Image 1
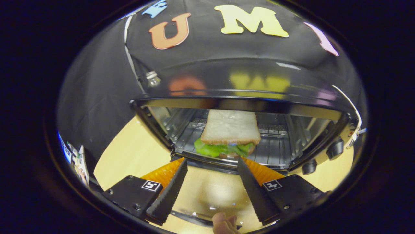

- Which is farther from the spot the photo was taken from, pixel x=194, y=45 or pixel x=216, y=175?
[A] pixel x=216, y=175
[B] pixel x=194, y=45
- B
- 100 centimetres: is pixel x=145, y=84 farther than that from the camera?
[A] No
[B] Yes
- A
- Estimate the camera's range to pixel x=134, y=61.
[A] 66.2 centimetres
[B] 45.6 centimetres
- B
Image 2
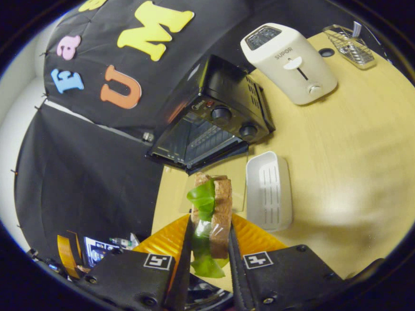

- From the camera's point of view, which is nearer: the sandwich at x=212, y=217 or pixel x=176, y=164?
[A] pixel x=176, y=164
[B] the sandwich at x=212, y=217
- B
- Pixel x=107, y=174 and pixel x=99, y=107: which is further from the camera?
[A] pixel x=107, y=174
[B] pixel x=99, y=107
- A
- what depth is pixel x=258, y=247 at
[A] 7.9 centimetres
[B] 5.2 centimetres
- A
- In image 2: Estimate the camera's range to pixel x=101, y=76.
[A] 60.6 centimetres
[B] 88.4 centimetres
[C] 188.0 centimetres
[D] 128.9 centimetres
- A
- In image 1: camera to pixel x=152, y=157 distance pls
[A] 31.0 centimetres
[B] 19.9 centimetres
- A
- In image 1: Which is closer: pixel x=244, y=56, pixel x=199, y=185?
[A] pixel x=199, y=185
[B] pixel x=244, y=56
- A
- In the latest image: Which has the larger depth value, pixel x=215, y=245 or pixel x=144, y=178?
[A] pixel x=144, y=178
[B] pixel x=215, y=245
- A
